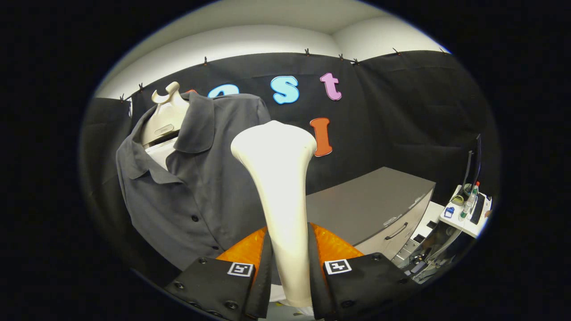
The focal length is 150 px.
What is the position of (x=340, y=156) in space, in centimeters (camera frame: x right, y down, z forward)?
(45.5, -9.8, 125.1)

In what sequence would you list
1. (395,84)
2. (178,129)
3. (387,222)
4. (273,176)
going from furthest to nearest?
(395,84) → (387,222) → (178,129) → (273,176)

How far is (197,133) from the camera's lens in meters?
0.24

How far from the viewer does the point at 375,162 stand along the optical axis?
141.0cm

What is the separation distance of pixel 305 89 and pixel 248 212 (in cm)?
112.6

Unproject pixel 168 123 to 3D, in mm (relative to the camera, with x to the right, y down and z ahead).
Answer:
(-270, -109, 229)

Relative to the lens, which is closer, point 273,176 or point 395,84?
point 273,176

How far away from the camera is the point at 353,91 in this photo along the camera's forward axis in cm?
118.3

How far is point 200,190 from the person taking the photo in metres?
0.27

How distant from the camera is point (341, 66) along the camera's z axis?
109.9 cm

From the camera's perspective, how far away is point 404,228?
37.8 cm

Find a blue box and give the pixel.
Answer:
(449,212)

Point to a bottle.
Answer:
(469, 201)

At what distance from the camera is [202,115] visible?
239 mm

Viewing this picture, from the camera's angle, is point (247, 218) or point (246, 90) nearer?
point (247, 218)

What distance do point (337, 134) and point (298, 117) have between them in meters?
0.39

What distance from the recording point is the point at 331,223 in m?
0.41

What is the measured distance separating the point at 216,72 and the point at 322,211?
1226 millimetres

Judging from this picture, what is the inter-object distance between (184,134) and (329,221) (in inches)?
18.32
